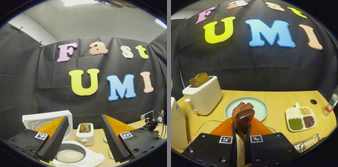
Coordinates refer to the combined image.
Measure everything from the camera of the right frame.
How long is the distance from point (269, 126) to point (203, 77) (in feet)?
1.319

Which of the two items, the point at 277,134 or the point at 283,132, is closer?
the point at 277,134

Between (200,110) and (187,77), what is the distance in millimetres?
580

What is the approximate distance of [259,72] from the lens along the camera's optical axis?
534 millimetres

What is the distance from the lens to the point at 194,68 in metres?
0.531

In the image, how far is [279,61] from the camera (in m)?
0.488

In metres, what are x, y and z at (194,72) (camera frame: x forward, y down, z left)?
(0.544, -0.131, 0.565)

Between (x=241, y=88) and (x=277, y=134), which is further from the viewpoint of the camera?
(x=241, y=88)

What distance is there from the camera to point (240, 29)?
1.373ft

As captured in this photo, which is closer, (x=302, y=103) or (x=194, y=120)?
(x=194, y=120)

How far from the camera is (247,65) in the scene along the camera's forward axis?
1.718 ft

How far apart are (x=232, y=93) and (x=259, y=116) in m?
0.296

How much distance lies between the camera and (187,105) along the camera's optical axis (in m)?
0.325

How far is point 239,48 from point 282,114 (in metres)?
0.537

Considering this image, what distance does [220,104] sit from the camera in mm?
393

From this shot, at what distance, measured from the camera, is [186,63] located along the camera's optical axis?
1.630 ft

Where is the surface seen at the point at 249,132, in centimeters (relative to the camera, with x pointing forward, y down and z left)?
(8.2, 7.5, 0.3)
